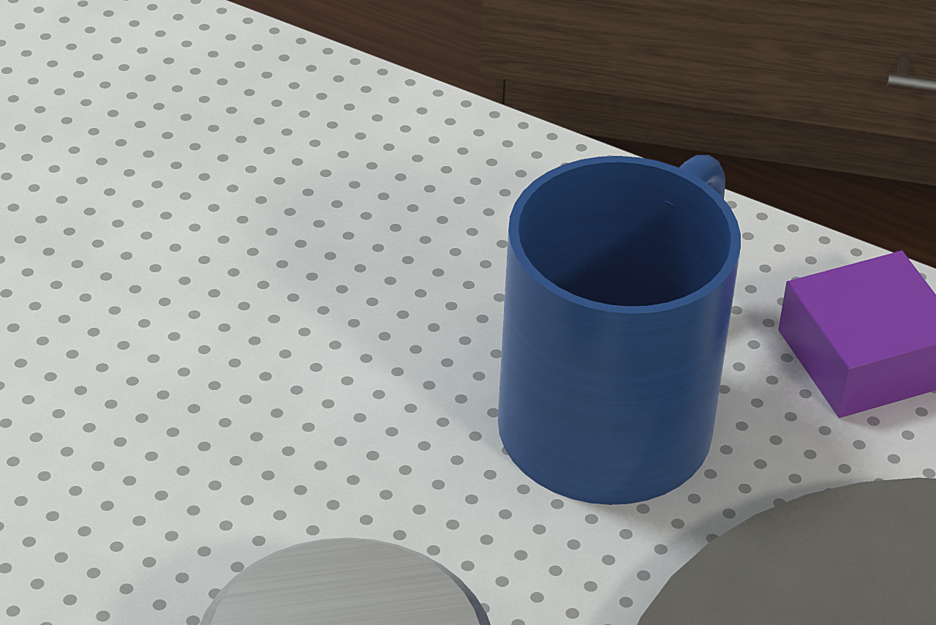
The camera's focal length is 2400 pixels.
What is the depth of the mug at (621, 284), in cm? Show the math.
Actual span ≈ 10.9 cm
Endpoints: (609, 504), (629, 156)
Span in pixels = sqrt((629 - 609)^2 + (504 - 156)^2) = 349 px
Distance = focal length * actual span / span in pixels = 2400 * 10.9 / 349 = 75.0 cm
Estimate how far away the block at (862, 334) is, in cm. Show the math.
Actual span ≈ 4.9 cm
Endpoints: (844, 265), (881, 405)
Span in pixels = sqrt((881 - 844)^2 + (405 - 265)^2) = 145 px
Distance = focal length * actual span / span in pixels = 2400 * 4.9 / 145 = 81.1 cm
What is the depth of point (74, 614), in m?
0.715
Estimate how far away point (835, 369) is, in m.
0.775
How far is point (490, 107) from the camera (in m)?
0.889
